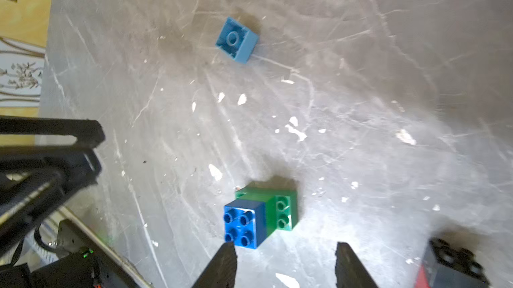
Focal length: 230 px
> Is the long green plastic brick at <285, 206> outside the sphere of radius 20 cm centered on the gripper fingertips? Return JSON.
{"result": false}
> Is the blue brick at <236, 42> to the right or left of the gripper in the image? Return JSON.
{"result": "left"}
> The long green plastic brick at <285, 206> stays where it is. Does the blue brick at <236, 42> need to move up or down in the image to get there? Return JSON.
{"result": "down"}
